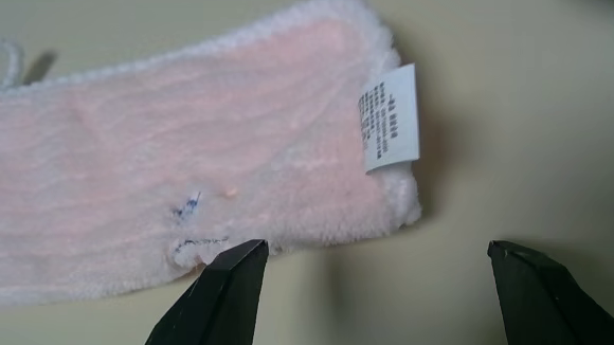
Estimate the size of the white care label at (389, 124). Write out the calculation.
True span ≈ 3.1 cm
Edge pixels: (386, 73), (392, 165)
Span in the image = √((392 − 386)² + (165 − 73)²) = 92 px
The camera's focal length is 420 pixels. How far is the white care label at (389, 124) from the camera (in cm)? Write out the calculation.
Distance = focal length × true span ÷ span in the image = 420 × 3.1 ÷ 92 = 14.2 cm
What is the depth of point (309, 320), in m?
0.149
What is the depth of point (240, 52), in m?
0.180
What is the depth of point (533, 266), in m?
0.098
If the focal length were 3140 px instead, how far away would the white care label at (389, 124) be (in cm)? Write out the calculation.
Distance = focal length × true span ÷ span in the image = 3140 × 3.1 ÷ 92 = 105.8 cm
